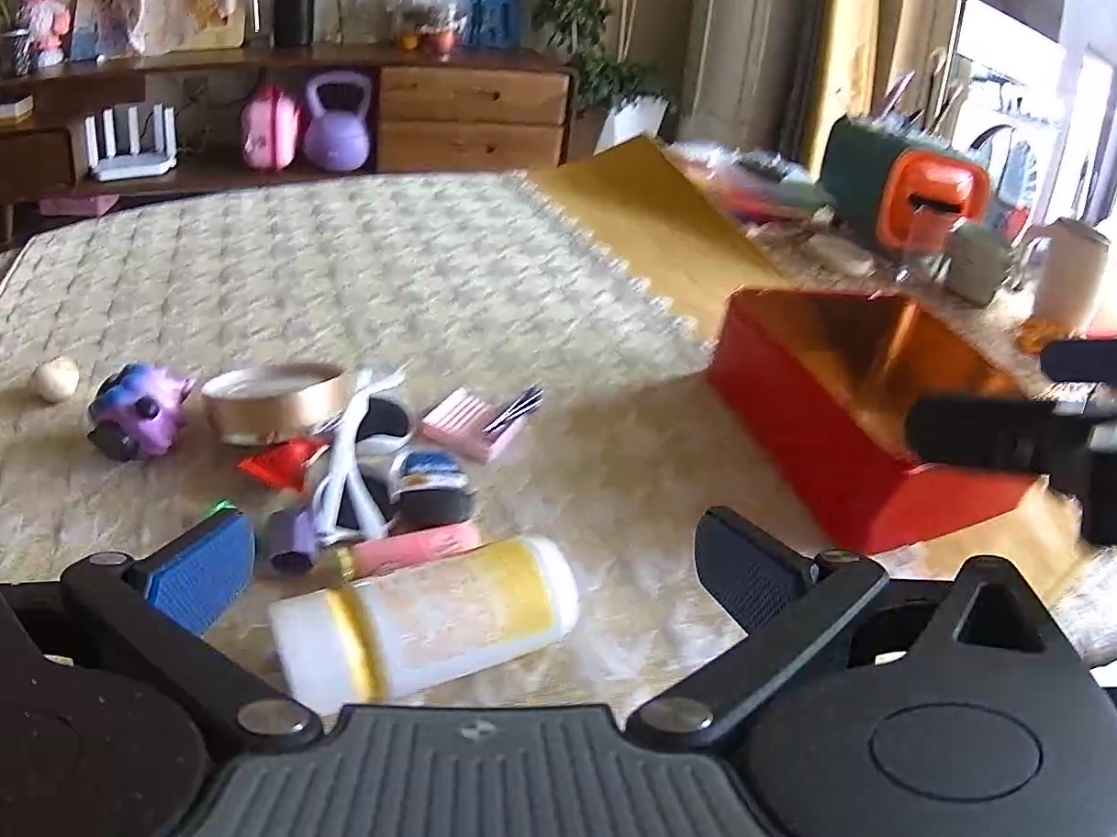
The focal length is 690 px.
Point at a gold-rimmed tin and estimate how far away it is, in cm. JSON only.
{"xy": [274, 402], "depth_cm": 31.2}
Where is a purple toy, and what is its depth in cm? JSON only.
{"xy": [139, 414], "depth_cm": 30.2}
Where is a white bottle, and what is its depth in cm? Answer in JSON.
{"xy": [424, 625], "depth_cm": 21.8}
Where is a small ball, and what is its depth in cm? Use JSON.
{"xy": [54, 379], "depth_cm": 35.0}
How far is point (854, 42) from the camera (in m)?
1.48
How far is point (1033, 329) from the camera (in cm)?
56.0
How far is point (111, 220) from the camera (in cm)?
59.9
